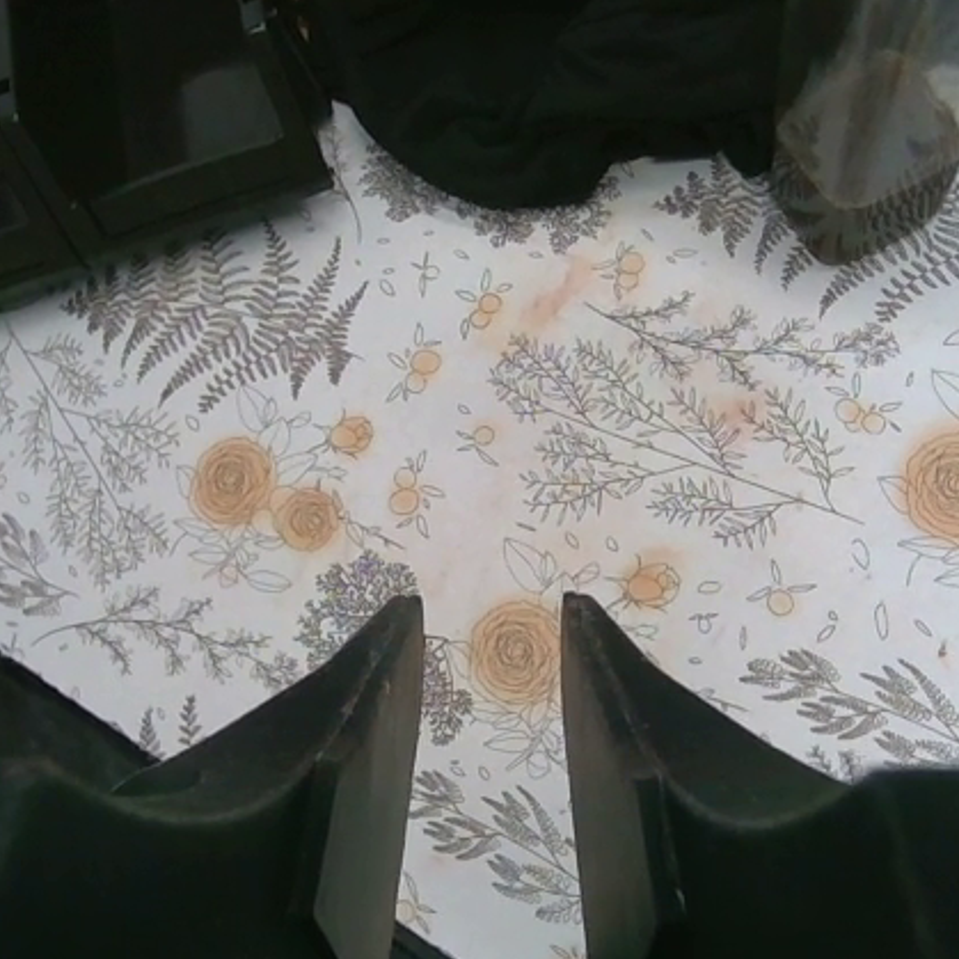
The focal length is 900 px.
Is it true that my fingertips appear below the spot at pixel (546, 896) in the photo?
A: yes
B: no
B
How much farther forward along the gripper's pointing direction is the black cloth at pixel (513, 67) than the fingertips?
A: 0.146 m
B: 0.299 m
B
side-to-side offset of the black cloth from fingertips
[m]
right: 0.007 m
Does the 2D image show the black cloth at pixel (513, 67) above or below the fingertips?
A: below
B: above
B
